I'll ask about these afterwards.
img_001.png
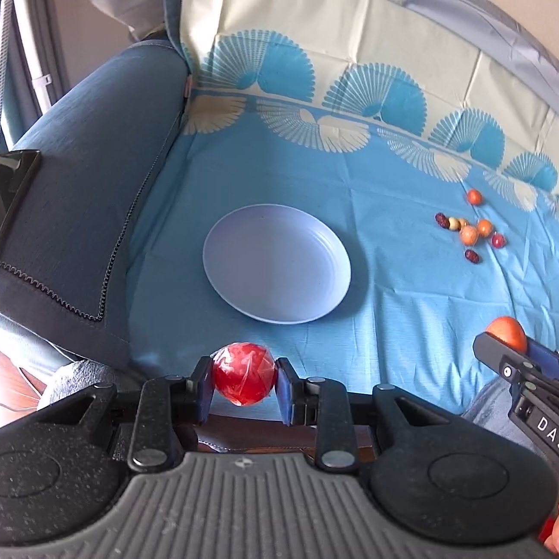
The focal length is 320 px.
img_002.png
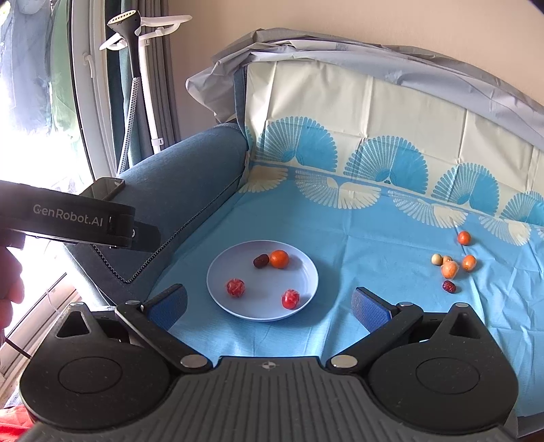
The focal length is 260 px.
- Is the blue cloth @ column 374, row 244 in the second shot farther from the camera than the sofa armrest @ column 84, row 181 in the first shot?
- Yep.
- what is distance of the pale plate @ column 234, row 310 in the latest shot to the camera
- 39.2cm.
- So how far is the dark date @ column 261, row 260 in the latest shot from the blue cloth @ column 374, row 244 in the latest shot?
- 25.6cm.
